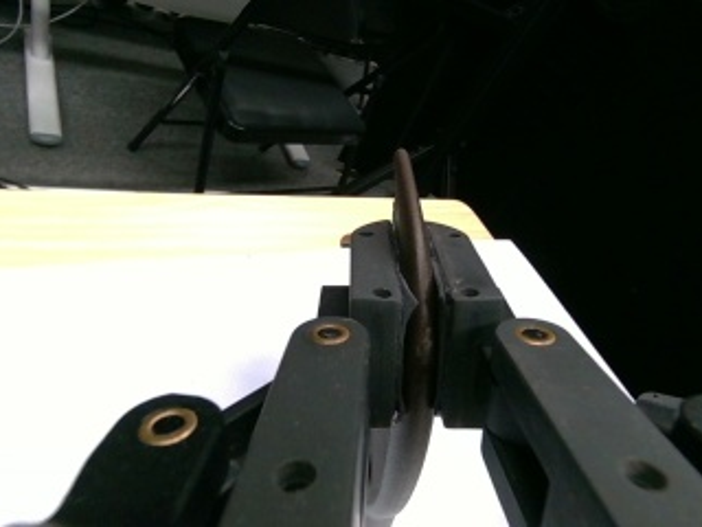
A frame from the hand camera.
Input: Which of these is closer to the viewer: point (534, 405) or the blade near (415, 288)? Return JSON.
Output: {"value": "point (534, 405)"}
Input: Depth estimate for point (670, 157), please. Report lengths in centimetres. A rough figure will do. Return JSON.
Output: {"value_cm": 109}
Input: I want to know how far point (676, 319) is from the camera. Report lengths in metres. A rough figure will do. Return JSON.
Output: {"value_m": 1.10}
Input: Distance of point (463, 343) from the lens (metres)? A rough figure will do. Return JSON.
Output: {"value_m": 0.09}
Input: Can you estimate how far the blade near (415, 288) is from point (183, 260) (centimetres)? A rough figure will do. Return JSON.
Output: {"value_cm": 35}
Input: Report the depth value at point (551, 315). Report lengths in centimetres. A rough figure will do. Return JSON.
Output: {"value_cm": 59}
